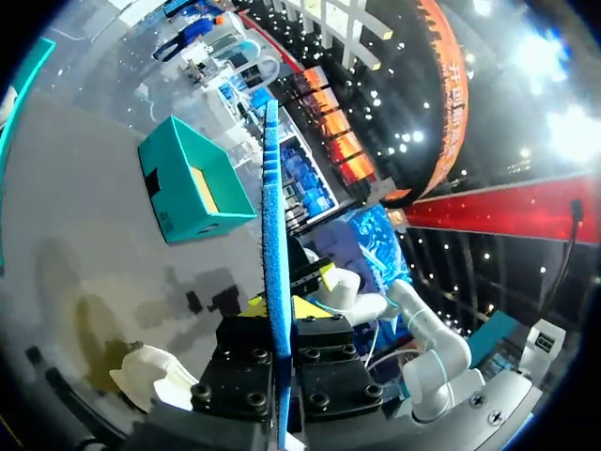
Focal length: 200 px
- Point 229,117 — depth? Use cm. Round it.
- Roughly 463 cm.
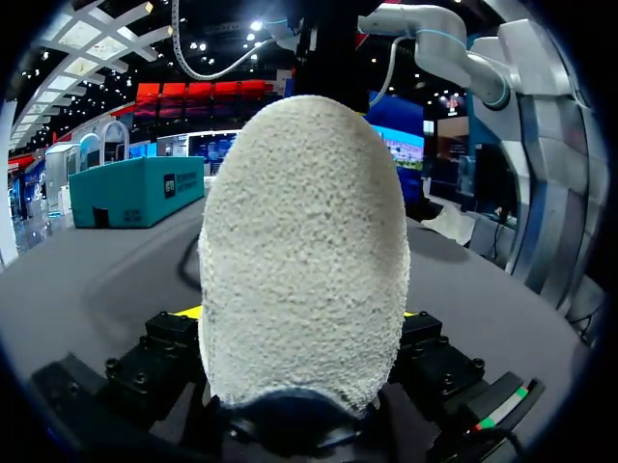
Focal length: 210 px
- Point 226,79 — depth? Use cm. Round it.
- Roughly 410 cm.
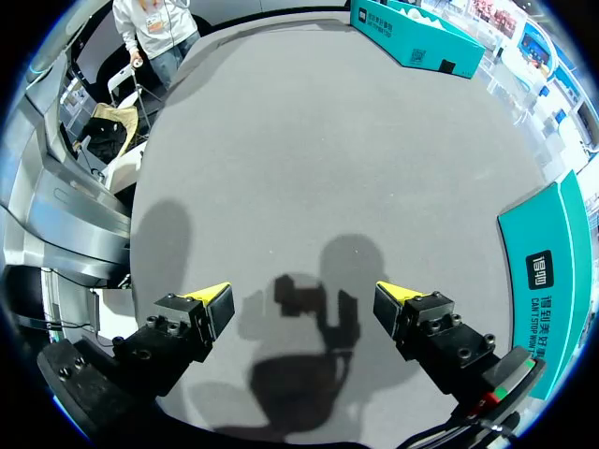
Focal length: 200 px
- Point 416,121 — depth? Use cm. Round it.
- Roughly 28 cm.
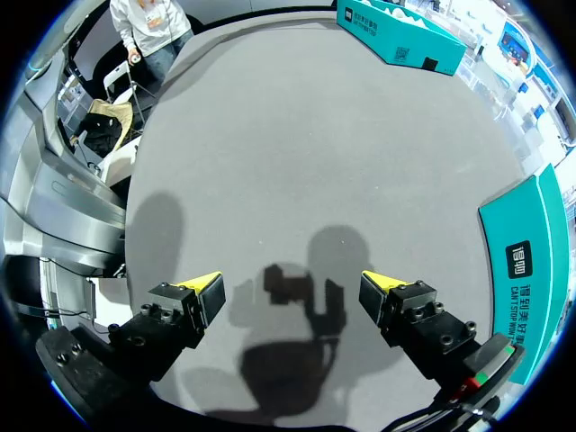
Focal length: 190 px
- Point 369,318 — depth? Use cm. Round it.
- Roughly 19 cm.
